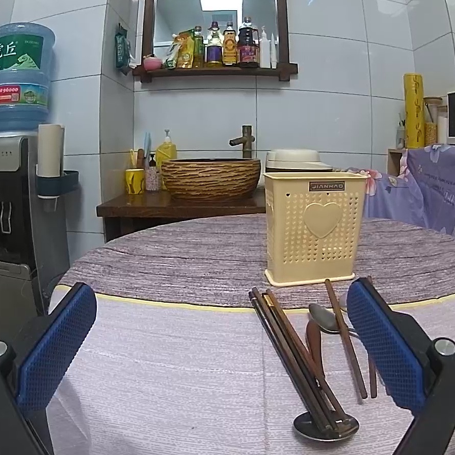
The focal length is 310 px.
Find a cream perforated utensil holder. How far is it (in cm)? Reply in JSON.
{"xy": [312, 211], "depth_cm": 40.6}
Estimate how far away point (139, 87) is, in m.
1.437
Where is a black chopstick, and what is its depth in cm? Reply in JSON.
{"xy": [303, 388], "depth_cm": 20.7}
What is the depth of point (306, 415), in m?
0.177
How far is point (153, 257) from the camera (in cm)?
54.4
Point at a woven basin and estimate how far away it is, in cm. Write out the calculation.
Position in the image: (188, 179)
Endpoints: (211, 159), (211, 201)
Size in the image = 201 - 159 = 42 px
Physical size: about 14.5 cm
Distance = focal length * physical size / size in the image = 310 * 14.5 / 42 = 107.0 cm
